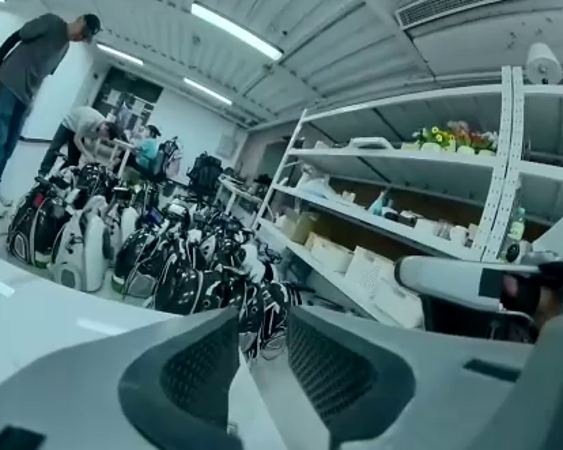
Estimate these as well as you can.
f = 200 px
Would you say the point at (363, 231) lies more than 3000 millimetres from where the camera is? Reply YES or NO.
NO
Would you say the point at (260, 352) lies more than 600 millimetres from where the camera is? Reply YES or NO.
YES
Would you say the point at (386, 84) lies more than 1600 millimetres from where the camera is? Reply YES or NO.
YES
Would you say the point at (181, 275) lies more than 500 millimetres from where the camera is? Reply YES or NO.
YES
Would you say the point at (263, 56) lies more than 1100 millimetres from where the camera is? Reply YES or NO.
YES
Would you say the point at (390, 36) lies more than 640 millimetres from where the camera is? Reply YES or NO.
YES
